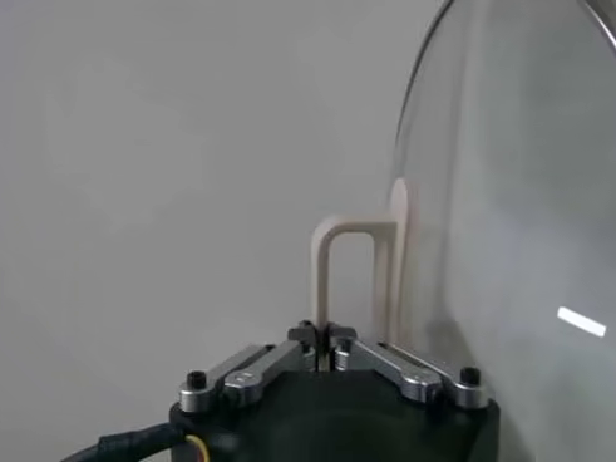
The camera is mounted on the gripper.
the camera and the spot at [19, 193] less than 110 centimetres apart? Yes.
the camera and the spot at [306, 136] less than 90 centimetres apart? Yes.
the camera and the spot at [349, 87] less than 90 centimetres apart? Yes.
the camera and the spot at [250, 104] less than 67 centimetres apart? Yes.
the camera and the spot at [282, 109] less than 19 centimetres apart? No.
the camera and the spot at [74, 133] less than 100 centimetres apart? Yes.
